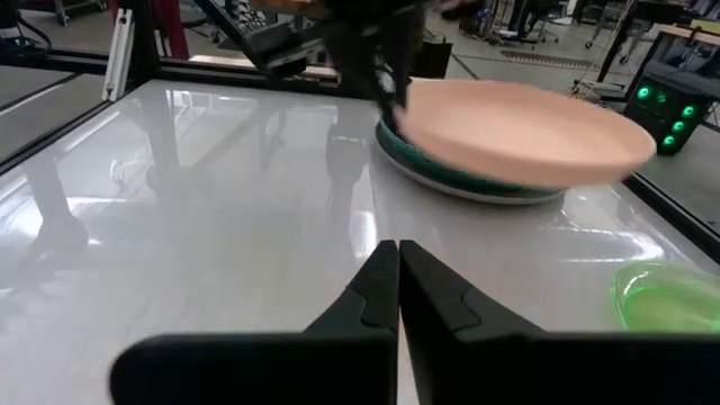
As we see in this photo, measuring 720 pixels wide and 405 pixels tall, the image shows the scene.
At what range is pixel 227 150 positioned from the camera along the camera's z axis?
45.1cm

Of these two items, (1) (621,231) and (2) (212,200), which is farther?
(1) (621,231)

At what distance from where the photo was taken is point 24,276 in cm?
26.4

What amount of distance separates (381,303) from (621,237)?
42.0 cm

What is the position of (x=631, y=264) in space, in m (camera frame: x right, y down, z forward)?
(0.264, 0.060, 0.352)

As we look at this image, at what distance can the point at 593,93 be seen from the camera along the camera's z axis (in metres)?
3.756

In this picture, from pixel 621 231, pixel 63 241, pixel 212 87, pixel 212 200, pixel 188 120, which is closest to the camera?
pixel 63 241

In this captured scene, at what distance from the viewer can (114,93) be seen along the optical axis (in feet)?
1.756

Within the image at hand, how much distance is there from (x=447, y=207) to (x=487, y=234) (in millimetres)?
53

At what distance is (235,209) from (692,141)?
4313mm

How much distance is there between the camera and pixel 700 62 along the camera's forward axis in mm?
3136

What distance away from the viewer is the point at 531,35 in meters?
4.938

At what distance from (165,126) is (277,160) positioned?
0.171 metres

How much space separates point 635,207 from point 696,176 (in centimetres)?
312.1

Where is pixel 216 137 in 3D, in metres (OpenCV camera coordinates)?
(-0.186, -0.085, 0.476)

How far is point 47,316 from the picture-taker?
240mm

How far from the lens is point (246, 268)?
0.294m

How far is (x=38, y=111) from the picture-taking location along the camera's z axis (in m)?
0.480

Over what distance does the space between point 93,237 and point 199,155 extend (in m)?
0.159

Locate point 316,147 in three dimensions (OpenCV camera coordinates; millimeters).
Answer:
(-56, -72, 483)

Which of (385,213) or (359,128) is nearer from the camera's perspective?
(385,213)

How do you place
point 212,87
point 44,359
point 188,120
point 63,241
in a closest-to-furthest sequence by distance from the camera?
point 44,359 → point 63,241 → point 188,120 → point 212,87

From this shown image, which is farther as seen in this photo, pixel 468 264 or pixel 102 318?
pixel 468 264
